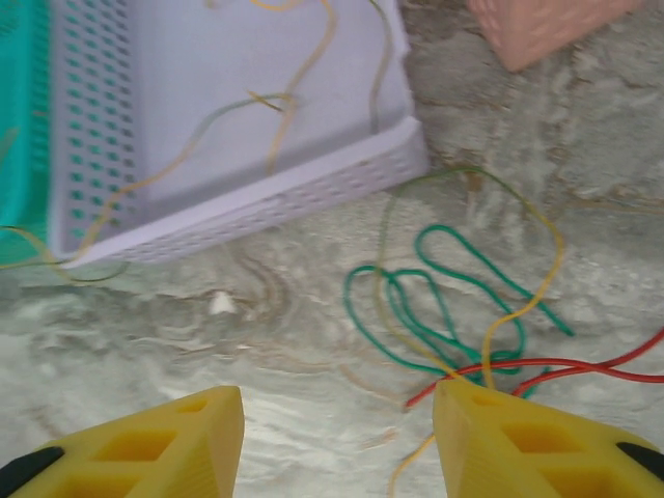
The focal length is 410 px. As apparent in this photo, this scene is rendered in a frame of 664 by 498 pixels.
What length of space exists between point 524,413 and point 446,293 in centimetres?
17.6

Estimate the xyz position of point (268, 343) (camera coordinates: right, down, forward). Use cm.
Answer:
(-4.6, 6.7, 28.7)

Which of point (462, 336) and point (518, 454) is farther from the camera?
point (462, 336)

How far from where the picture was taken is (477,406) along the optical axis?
77 mm

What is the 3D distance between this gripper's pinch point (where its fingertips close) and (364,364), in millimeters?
170

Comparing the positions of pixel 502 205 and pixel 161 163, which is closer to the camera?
pixel 502 205

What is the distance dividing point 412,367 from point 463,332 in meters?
0.04

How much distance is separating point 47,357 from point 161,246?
19.9 centimetres

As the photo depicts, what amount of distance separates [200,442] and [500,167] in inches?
9.17

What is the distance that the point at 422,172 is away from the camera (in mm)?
259

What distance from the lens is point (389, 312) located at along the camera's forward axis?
0.26 metres

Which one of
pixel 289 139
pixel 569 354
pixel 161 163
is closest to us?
pixel 569 354

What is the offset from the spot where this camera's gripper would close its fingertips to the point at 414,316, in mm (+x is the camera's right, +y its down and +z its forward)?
(49, 6, 157)

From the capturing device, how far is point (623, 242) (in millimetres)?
215

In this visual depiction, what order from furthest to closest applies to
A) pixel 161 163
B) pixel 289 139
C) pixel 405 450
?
pixel 161 163 → pixel 289 139 → pixel 405 450

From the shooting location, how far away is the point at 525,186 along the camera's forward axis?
23.9 centimetres

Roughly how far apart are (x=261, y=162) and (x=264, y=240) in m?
0.06

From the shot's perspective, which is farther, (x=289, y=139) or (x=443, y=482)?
(x=289, y=139)

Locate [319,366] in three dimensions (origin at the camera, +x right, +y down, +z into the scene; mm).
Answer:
(-10, 78, 269)

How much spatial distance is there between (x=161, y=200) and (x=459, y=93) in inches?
9.92

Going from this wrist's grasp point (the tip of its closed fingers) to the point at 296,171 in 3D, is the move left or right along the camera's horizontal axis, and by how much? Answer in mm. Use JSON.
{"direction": "left", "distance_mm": 20}

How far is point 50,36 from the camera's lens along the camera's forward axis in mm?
308

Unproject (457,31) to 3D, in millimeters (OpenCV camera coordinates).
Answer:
(84, -148, 274)

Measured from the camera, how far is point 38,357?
0.38 m

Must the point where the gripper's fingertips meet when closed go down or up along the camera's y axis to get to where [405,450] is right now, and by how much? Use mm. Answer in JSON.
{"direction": "down", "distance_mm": 84}

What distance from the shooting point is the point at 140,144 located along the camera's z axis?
361 millimetres

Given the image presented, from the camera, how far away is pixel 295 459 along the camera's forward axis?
264 millimetres
